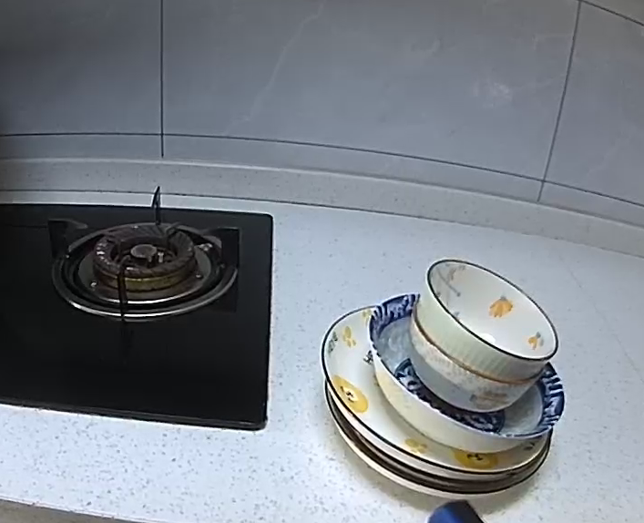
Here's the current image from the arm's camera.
What depth would a depth sensor at the camera report for pixel <270, 227> (centimetres)?
Answer: 75
What depth would a depth sensor at the camera report for pixel <487, 461> (centimetres)?
Answer: 38
What depth would a depth sensor at the camera report for pixel <244, 449> (centimetres)?
Answer: 42
What depth would a depth sensor at the camera report for pixel <97, 66> (centimetres)?
Answer: 74
What depth would a depth sensor at the camera report for pixel <160, 413> (centimetres)?
Answer: 43
What depth would a depth sensor at the camera report for pixel <328, 199> (centimetres)?
Answer: 85
Depth estimate for pixel <639, 453>, please. In centimetres, please.
Answer: 48
How distant is pixel <487, 461> from pixel <270, 227> (centimetres)?
Answer: 46
